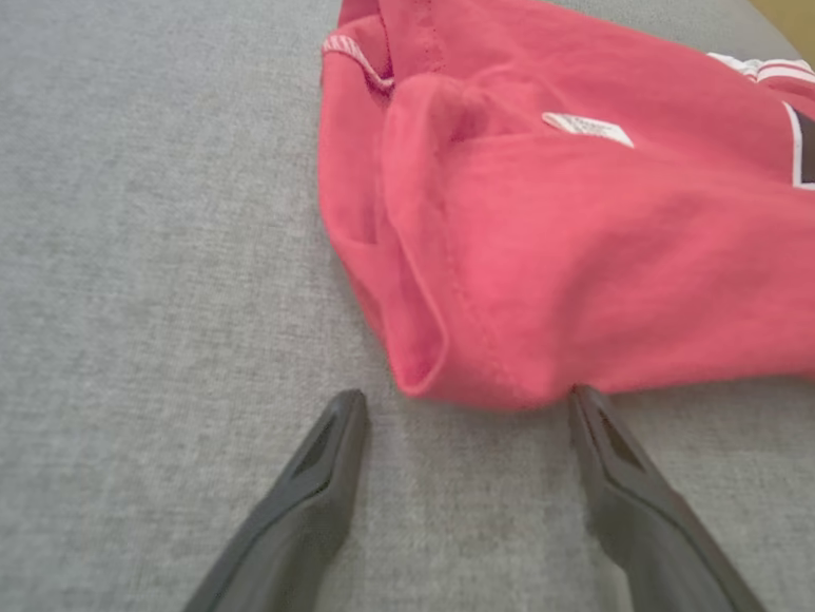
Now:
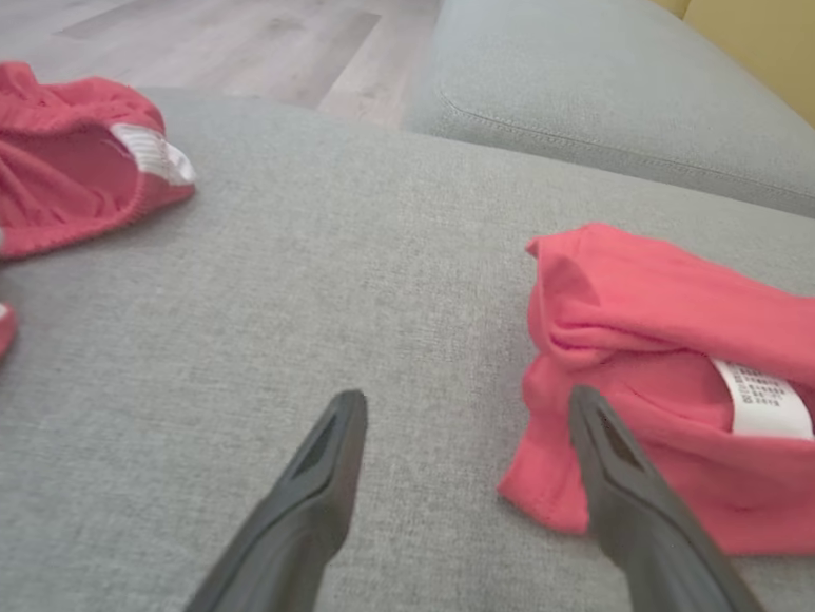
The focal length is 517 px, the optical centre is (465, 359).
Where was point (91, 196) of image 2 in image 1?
out of view
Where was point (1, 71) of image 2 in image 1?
out of view
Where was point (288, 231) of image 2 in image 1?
[1, 85]
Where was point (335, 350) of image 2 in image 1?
[34, 268]
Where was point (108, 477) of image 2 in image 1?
out of view
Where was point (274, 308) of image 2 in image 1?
out of view
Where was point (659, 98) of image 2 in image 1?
out of view
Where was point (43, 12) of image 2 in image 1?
out of view
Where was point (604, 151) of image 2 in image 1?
hidden
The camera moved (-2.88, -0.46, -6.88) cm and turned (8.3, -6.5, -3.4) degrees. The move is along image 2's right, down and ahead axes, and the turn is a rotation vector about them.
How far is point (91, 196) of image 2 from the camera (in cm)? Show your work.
Same point in image 1: out of view, so can't triangulate
Depth ~ 20.9 cm
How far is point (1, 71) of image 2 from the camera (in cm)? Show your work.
Same point in image 1: out of view, so can't triangulate
Depth ~ 20.8 cm
